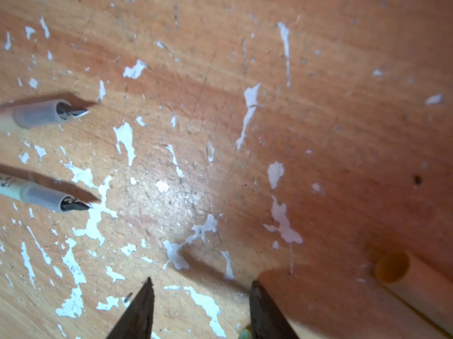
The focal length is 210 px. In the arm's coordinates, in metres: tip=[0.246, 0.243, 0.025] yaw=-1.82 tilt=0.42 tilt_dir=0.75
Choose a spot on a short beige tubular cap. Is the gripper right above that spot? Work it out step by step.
Short beige tubular cap: pixel (425, 293)
Spot straight below the gripper: (206, 277)
Error right in the image ≈ 0.075 m
Error up in the image ≈ 0.022 m (measured in the arm's xy plane; from this camera angle, the point appears below the landing spot)
Image right, in the arm's axes = (cos(yaw), sin(yaw)) = (cos(-1.82), sin(-1.82)) = (-0.247, -0.969)
Image up, in the arm's axes = (-sin(yaw), cos(yaw)) = (0.969, -0.247)
Move = error right × image right + error up × image up = 0.075 × (-0.247, -0.969) + 0.022 × (0.969, -0.247) = (0.003, -0.078) m
Target = tip + move = (0.246, 0.243) + (0.003, -0.078) = (0.249, 0.165) m
Distance to move = √(0.003² + (-0.078)²) = 0.078 m
Lined up (within 0.02 m)? 0.078 ≥ 0.02, so no
